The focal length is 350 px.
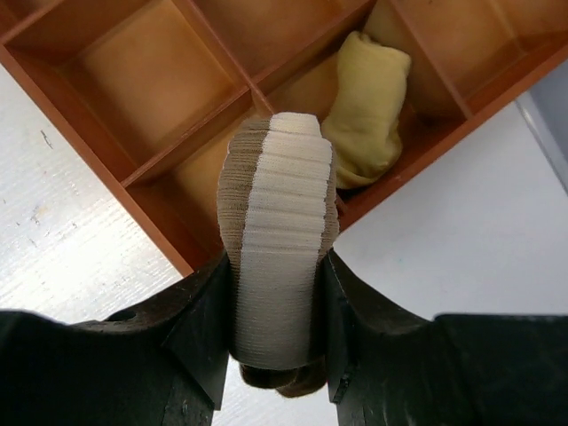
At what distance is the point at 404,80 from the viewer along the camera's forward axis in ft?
0.62

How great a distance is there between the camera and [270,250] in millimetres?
119

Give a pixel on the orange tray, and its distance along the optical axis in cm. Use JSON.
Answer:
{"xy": [89, 123], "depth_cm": 19.6}

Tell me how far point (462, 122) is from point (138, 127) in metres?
0.19

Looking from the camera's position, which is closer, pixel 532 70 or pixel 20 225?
pixel 532 70

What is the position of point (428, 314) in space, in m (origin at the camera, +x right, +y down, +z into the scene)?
(0.098, 0.074, 0.249)

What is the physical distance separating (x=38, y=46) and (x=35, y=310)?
0.16 metres

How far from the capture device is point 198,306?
84 millimetres

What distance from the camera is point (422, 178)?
23.9 cm

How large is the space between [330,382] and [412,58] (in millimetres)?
178

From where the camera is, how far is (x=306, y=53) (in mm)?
196

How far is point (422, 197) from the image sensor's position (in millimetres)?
240

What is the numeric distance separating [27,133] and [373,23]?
0.22 m

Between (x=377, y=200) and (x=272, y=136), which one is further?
(x=377, y=200)

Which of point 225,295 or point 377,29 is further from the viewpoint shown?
point 377,29

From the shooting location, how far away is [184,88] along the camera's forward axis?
0.710 ft

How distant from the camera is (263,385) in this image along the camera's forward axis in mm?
121

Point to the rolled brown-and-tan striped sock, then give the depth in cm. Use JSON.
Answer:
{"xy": [279, 266], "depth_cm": 11.9}

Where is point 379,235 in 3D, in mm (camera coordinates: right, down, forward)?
(60, 17, 239)

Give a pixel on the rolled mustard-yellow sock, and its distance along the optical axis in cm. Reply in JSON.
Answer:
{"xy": [368, 111], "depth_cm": 18.8}
